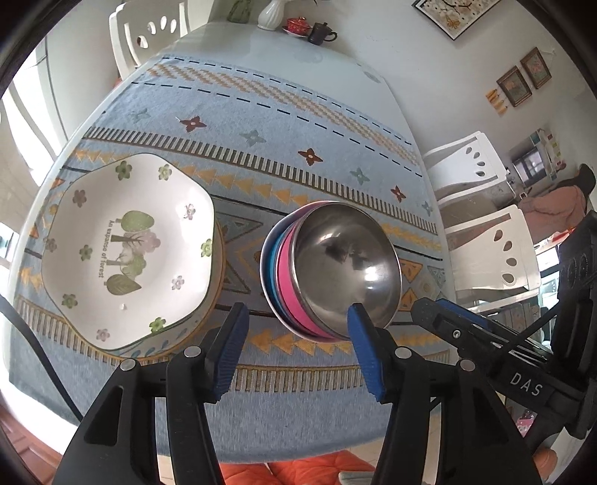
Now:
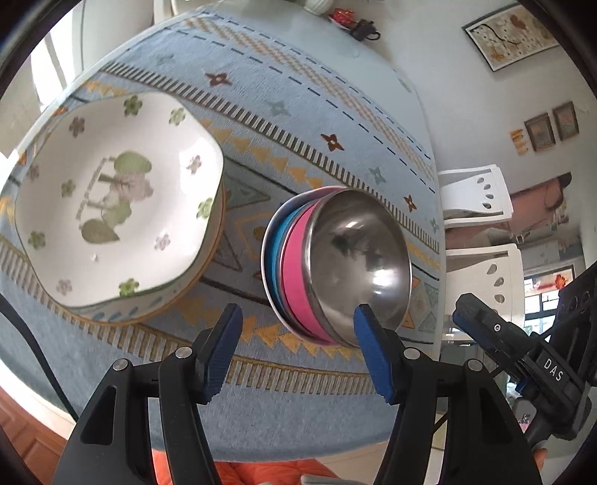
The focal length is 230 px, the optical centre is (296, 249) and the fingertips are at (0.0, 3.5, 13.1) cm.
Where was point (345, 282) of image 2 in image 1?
[340, 283]
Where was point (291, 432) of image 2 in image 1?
[324, 427]
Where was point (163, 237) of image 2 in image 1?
[178, 278]
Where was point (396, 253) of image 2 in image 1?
[380, 249]
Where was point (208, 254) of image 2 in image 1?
[217, 284]
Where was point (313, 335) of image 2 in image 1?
[322, 336]
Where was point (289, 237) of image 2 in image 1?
[280, 256]
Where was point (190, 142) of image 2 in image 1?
[181, 193]
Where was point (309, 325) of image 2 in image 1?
[313, 328]
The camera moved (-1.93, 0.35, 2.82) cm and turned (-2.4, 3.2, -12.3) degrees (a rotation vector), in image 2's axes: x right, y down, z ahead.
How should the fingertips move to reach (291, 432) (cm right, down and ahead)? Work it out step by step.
In image 1: (324, 427)
Lens distortion: significant, but it mostly cancels in the depth
Corrected for the turn = (324, 427) rotated by (2.4, -3.2, 12.3) degrees = (274, 412)
Parallax in y = 412 − 432 = -20 px
Pixels from centre = 412 − 249 = 163 px
Depth = (focal length × move down − pixels from centre × move ahead) / parallax = (230 × 0.35 − 163 × 2.82) / (-20) = (80.5 − 459.66) / (-20) = -379.16 / (-20) = 19.0 cm
Right of the camera ≈ -0.5 cm
Down from the camera ≈ 19.8 cm
From the fingertips = (right, down, depth) − fingertips = (-0.5, 19.8, 19.0) − (0.0, 3.5, 13.1) = (-0.5, 16.3, 5.9) cm
Between the fingers? no
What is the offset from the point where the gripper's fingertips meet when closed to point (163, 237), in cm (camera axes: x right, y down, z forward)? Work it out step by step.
In image 1: (178, 278)
Lens distortion: too large to triangulate
Depth ≈ 15.8 cm
Right of the camera ≈ -10.3 cm
Down from the camera ≈ -0.9 cm
From the fingertips = (right, down, depth) − fingertips = (-10.3, -0.9, 15.8) − (0.0, 3.5, 13.1) = (-10.3, -4.4, 2.7) cm
Between the fingers? no
